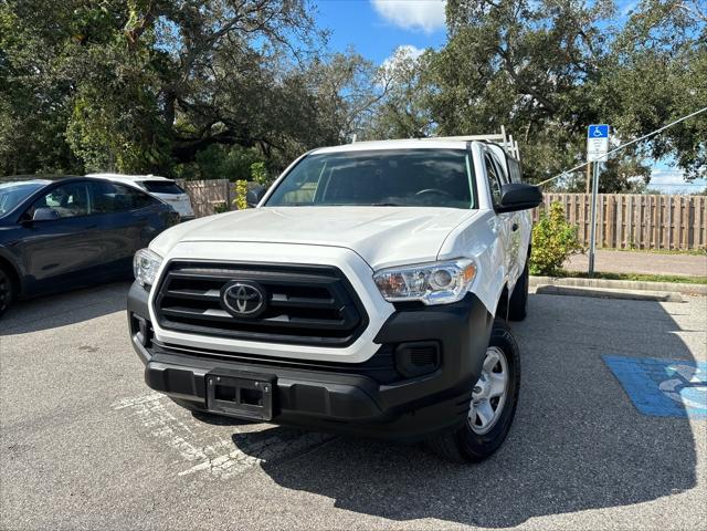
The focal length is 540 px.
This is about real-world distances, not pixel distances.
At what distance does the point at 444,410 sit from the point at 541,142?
2198cm

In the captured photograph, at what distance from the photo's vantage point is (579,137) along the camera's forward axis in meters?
22.2

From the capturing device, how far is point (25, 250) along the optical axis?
6488 millimetres

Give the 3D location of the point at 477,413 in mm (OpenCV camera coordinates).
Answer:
(732, 869, 3168)

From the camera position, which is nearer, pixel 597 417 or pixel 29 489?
pixel 29 489

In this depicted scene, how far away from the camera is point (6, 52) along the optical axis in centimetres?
1962

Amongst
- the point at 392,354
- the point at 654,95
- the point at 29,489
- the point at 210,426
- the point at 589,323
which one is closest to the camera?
the point at 392,354

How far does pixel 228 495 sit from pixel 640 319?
5641mm

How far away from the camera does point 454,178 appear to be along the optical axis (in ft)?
13.1

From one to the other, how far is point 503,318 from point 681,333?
3.41 m

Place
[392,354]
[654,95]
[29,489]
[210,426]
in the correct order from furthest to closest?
[654,95]
[210,426]
[29,489]
[392,354]

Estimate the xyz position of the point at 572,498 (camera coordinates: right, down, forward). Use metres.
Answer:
(1.14, 1.21, 2.81)

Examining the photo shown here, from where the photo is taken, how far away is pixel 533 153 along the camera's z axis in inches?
858

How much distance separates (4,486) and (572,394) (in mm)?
3854

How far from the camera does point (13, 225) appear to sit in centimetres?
644

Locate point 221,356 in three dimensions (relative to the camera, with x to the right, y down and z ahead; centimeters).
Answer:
(-68, 47, 277)

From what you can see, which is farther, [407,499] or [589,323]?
[589,323]

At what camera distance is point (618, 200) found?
1441cm

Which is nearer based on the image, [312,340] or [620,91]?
[312,340]

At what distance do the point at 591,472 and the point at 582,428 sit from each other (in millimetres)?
591

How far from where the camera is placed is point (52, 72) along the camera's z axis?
1741 centimetres

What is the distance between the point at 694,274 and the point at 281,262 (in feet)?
31.3

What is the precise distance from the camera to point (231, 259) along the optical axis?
2678 mm
